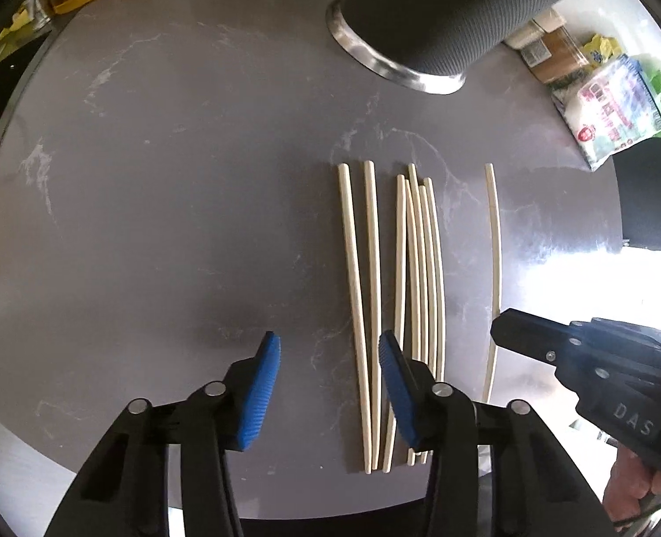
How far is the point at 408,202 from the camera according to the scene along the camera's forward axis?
0.144 meters

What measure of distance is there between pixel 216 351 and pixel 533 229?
0.244 m

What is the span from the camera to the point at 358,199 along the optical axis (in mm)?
139

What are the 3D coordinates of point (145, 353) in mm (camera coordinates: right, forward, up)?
(-95, 112, -44)

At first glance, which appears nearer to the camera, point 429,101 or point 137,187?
point 137,187

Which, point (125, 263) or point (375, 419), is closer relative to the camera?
point (125, 263)

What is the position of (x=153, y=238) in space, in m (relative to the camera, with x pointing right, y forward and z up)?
(-0.087, 0.113, 0.015)

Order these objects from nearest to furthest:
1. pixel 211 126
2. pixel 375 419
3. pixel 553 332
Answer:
pixel 553 332 < pixel 211 126 < pixel 375 419

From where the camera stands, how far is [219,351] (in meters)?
0.122

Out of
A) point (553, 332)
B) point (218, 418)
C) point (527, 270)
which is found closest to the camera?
point (218, 418)

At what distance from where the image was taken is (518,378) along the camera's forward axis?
0.592 ft

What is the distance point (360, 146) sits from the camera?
0.139 metres

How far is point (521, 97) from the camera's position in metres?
0.183

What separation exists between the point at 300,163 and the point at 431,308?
0.108 m

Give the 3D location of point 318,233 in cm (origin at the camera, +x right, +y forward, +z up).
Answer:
(-0.6, 13.4, 1.7)

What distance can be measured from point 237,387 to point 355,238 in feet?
0.294

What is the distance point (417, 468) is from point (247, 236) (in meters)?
0.198

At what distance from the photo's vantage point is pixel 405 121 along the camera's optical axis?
0.146 meters

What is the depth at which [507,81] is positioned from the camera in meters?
0.178

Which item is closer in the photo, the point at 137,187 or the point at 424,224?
the point at 137,187

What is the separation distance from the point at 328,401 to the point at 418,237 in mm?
104

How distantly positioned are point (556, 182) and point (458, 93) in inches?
5.64

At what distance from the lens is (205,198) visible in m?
0.119
